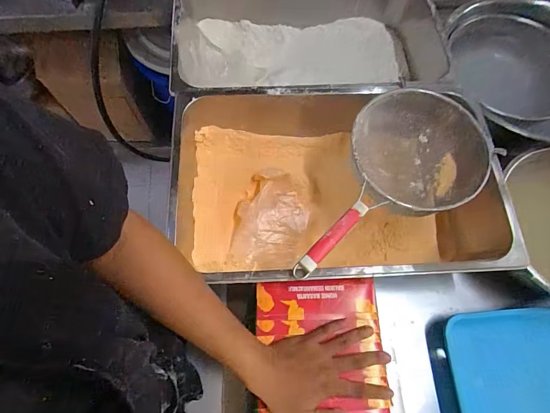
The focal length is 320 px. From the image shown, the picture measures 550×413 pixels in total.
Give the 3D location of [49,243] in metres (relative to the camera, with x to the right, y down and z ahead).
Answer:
(-0.212, 0.035, 0.305)

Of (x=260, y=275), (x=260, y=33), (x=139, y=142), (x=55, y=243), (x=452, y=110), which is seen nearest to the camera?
(x=55, y=243)

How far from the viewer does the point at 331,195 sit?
0.654m

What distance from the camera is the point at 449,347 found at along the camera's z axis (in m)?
0.548

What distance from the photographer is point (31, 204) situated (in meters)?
0.295

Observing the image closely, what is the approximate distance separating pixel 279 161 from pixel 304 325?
330mm

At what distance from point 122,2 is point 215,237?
2.203ft

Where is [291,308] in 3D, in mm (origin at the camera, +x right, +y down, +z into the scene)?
(23, 145, 461)

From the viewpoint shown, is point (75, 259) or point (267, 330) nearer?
point (75, 259)

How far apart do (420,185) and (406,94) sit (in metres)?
0.162

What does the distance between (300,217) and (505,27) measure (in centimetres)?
59.3

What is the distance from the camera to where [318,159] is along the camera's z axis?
0.663 m

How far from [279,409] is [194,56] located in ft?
1.827

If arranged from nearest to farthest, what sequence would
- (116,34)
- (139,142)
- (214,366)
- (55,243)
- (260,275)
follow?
(55,243)
(260,275)
(214,366)
(116,34)
(139,142)

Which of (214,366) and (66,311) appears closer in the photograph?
(66,311)

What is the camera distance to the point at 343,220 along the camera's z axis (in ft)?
1.536

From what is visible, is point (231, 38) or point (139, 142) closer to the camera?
point (231, 38)

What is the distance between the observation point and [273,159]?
25.78 inches

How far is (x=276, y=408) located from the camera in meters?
0.394

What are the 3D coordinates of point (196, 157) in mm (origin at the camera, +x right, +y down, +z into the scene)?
(-147, -92, 612)

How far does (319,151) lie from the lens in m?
0.662

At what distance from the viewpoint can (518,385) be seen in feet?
1.700

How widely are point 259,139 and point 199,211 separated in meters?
0.190
